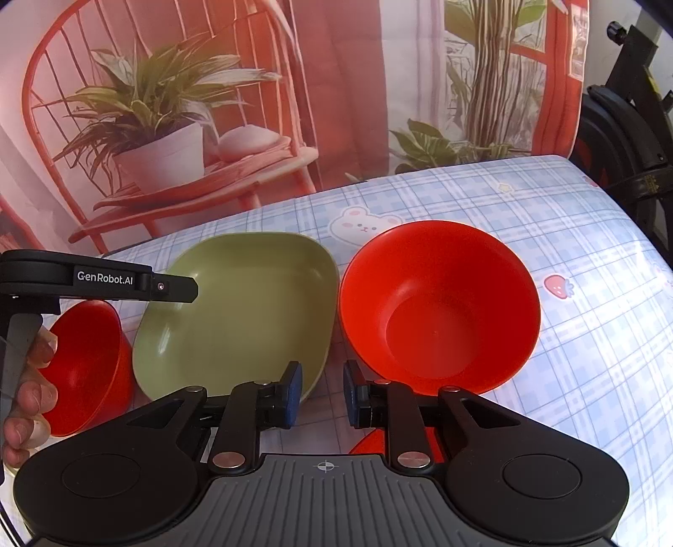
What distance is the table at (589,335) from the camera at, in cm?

I'd estimate 17.5 centimetres.

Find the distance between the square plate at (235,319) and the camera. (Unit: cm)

The square plate at (235,319) sits about 20.6 centimetres away.

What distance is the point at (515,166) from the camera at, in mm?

Maybe 302 millimetres.

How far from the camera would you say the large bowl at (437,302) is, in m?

Roughly 0.211 metres.

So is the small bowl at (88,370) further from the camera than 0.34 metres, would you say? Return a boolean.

False

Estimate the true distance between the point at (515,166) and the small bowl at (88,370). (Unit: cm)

That's roughly 49.6 centimetres.

